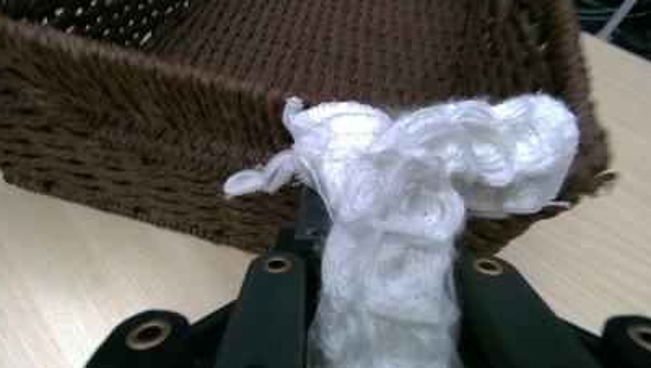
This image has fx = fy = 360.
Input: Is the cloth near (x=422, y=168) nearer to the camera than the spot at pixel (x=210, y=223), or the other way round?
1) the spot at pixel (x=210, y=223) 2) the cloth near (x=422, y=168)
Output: 2
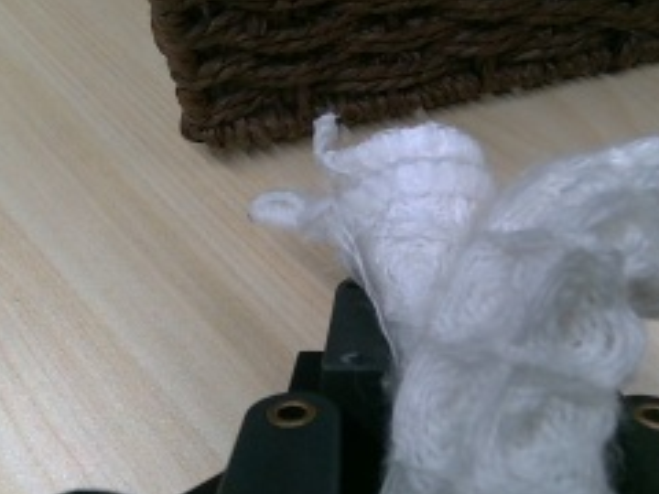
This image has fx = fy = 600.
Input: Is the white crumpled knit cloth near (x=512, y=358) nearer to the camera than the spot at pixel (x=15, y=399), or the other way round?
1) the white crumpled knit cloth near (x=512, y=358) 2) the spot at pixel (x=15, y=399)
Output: 1
